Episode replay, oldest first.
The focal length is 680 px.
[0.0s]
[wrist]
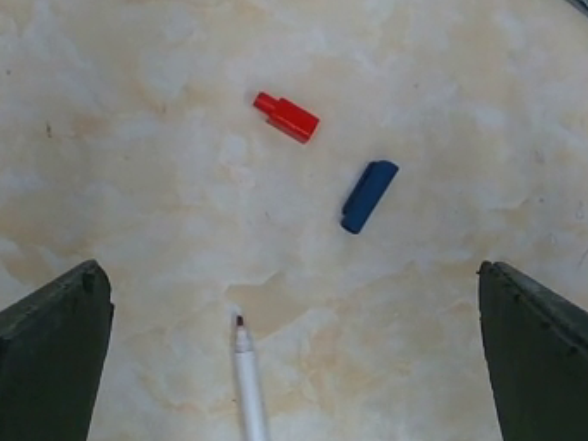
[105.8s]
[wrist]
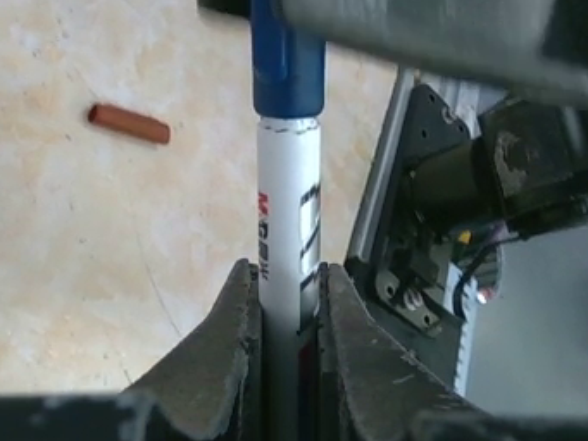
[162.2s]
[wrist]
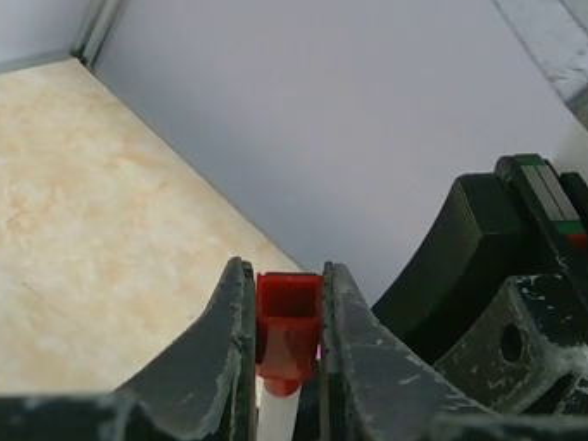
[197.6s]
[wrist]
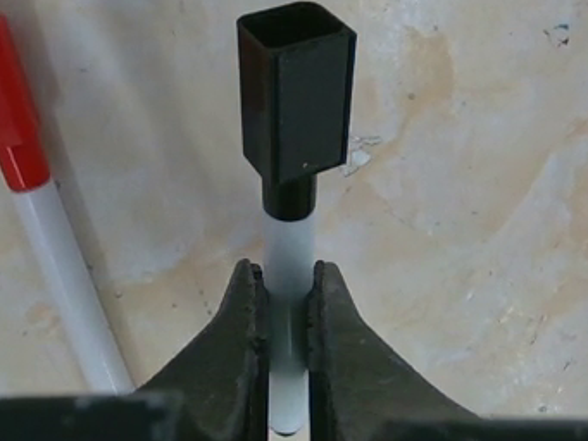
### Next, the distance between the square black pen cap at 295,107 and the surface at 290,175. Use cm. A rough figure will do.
approximately 1 cm

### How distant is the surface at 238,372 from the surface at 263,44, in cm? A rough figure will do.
approximately 4 cm

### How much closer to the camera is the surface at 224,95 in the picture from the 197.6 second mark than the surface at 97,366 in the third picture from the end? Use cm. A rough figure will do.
16 cm

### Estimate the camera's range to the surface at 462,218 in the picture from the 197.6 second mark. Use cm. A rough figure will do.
approximately 18 cm

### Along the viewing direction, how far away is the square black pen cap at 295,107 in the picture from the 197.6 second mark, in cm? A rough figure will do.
approximately 9 cm

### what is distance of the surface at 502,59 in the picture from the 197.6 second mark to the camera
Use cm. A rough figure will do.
approximately 16 cm

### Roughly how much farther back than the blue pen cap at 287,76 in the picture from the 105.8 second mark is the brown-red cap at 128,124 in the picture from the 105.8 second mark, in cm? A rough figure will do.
approximately 24 cm

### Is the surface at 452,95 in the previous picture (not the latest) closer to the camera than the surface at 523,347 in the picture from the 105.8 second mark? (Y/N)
N

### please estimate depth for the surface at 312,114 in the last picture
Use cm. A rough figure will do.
approximately 9 cm

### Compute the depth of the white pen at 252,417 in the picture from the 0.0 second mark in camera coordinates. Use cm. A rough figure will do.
approximately 32 cm

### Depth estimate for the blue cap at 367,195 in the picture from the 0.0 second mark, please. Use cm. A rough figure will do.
approximately 35 cm

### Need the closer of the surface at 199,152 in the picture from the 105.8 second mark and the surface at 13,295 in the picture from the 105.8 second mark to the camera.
the surface at 13,295 in the picture from the 105.8 second mark

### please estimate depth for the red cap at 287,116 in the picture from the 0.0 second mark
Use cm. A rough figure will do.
approximately 34 cm

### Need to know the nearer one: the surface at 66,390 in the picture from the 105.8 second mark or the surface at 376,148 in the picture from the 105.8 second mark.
the surface at 66,390 in the picture from the 105.8 second mark

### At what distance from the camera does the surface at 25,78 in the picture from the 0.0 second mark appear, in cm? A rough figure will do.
approximately 32 cm

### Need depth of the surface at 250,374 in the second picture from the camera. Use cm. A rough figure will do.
approximately 9 cm

